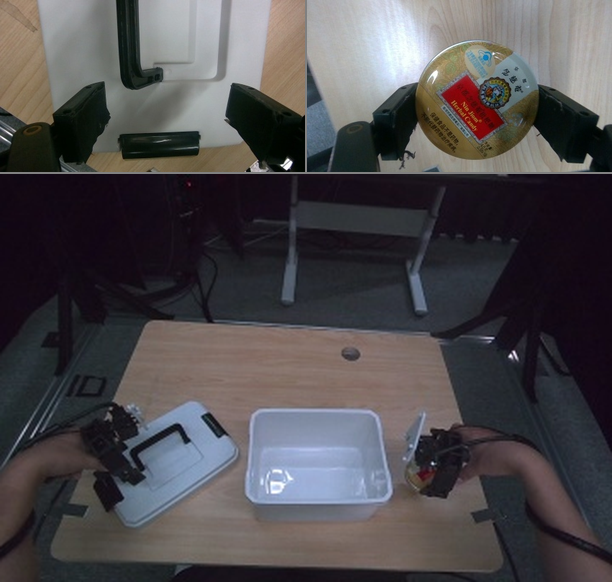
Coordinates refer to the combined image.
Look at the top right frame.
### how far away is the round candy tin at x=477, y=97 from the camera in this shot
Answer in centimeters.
About 8.3 cm

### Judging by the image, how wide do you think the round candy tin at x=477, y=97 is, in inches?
About 2.6 in

